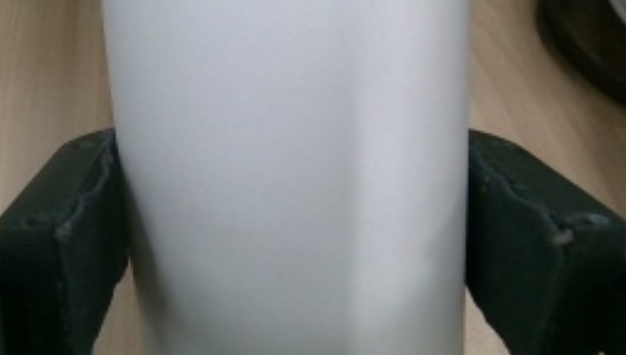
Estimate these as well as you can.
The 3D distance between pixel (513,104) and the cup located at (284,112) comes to 16 centimetres.
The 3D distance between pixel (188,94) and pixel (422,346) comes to 5 centimetres.
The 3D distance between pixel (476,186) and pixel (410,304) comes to 2 centimetres.
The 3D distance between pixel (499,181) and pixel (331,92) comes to 3 centimetres.
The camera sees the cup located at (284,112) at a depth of 7 centimetres.
